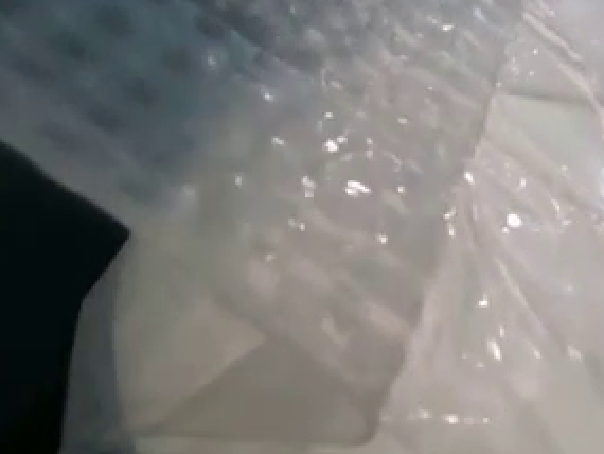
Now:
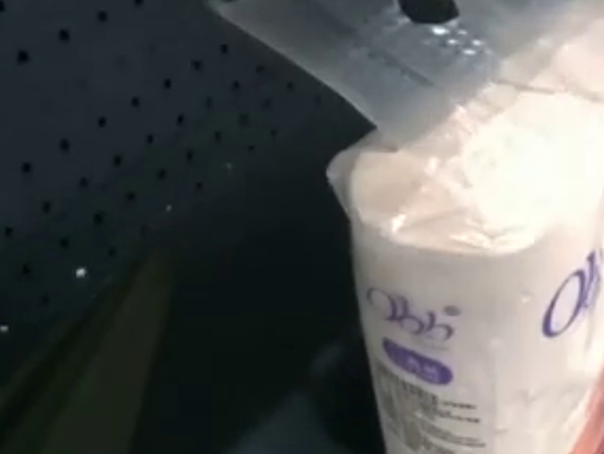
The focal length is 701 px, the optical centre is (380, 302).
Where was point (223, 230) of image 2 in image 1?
out of view
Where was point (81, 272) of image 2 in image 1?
out of view
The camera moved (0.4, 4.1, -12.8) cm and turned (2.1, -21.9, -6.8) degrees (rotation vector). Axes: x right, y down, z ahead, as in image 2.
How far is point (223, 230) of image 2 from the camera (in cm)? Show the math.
In image 1: out of view, so can't triangulate
Estimated depth ≈ 44.1 cm
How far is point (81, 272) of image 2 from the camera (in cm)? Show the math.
In image 1: out of view, so can't triangulate
Estimated depth ≈ 40.5 cm
